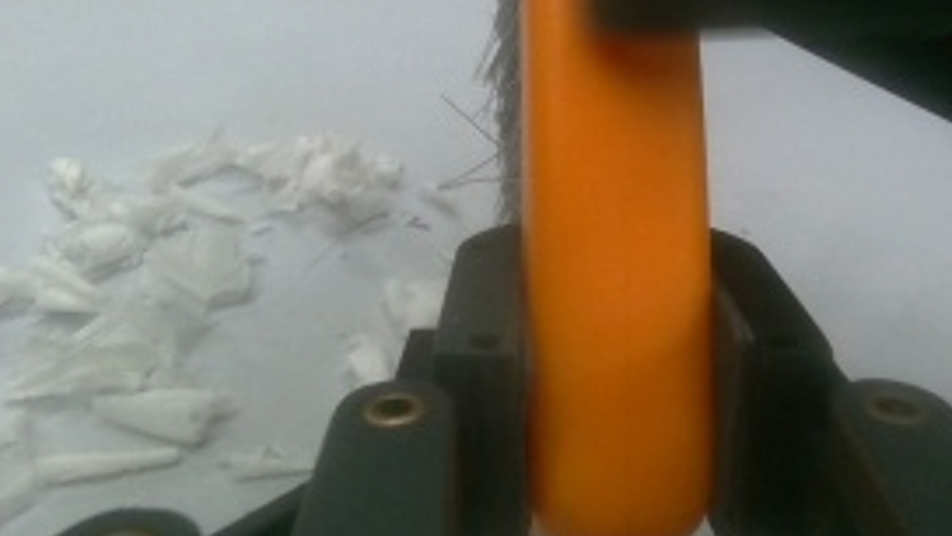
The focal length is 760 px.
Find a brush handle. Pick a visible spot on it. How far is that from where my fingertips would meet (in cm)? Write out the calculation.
Where the fingertips would meet: pixel (597, 285), depth ~ 11.2 cm
Brush handle: pixel (617, 282), depth ~ 8.4 cm
Ahead = object depth - fingertip depth = 8.4 - 11.2 = -2.8 cm
Right of the fingertips ~ 0.0 cm
Down from the fingertips ~ -0.2 cm
Total distance = sqrt(ahead**2 + right**2 + down**2) = sqrt((-2.8)**2 + 0.0**2 + (-0.2)**2) = 2.8 cm
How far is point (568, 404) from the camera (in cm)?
8.3
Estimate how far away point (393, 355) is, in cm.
21.2
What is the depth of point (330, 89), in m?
0.32
